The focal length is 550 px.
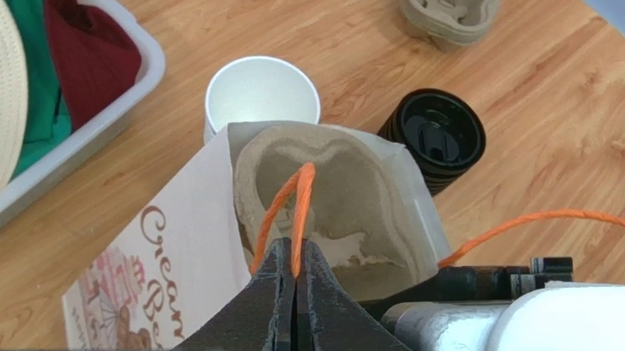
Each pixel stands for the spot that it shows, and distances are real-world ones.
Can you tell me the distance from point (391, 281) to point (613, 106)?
1.780 ft

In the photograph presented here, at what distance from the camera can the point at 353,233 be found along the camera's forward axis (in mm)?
284

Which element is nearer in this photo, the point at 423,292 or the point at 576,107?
the point at 423,292

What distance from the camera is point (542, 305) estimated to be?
0.318ft

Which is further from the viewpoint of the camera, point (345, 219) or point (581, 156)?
point (581, 156)

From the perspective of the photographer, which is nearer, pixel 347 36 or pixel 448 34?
pixel 448 34

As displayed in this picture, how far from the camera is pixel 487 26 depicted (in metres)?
0.611

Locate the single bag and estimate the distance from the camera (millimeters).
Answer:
[174, 257], 264 millimeters

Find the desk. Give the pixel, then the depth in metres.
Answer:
[574, 130], 0.653 metres

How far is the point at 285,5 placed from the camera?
0.656m

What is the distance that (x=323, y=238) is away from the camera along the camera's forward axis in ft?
0.944

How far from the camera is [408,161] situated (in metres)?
0.295

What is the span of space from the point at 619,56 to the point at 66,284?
2.329ft

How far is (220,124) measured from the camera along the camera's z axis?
419 millimetres

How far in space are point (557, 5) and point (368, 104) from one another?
32.8cm

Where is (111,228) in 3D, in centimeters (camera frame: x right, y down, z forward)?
(-18.8, 5.0, 50.3)

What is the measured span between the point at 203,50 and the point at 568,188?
435 millimetres

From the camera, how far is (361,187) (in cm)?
28.1

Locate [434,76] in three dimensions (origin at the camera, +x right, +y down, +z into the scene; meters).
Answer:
(0.142, -0.117, 0.650)
